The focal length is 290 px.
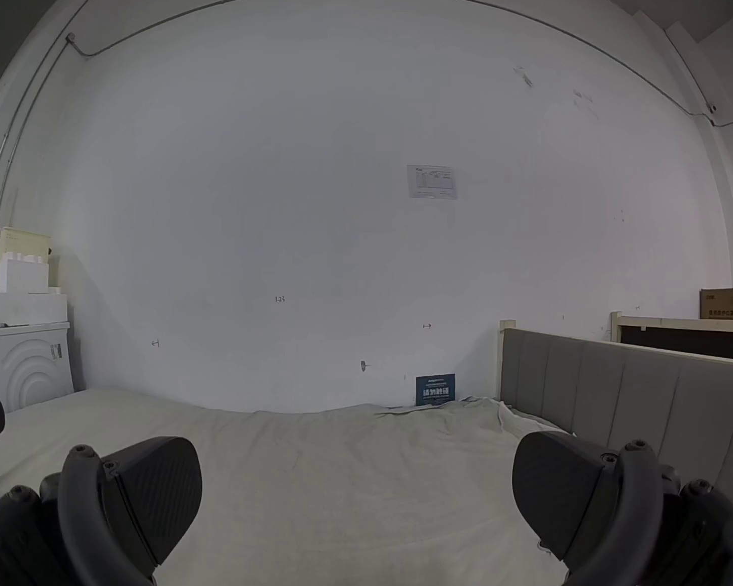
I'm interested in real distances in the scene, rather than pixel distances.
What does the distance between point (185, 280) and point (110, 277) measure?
1.698 ft

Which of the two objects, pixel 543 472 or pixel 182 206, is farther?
pixel 182 206

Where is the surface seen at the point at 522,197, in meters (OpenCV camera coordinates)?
(0.773, -0.473, 1.231)

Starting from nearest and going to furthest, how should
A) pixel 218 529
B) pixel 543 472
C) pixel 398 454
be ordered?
pixel 543 472 → pixel 218 529 → pixel 398 454

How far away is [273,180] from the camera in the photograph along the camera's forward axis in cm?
116.5

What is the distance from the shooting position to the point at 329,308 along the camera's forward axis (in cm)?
116.2

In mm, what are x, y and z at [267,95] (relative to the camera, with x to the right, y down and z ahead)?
(-496, -1006, 1174)

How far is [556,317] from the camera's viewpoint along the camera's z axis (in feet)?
4.003

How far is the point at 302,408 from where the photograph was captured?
112.8cm

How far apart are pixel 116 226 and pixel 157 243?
1.133 ft

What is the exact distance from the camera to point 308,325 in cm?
115.2

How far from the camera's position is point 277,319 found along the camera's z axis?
3.753 feet

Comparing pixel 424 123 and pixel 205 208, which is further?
pixel 424 123

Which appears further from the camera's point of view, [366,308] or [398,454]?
[366,308]

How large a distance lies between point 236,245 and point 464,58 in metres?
1.635

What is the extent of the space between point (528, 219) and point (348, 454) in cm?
127.7

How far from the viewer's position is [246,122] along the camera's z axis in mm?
1164

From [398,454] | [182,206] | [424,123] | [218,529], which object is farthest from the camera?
[424,123]

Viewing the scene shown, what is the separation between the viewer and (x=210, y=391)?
110.5cm

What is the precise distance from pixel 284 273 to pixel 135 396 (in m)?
0.968

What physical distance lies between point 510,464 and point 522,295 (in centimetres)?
84.6

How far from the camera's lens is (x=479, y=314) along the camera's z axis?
1199 mm

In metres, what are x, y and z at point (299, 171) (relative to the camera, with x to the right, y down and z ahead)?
(-0.296, -0.539, 1.174)
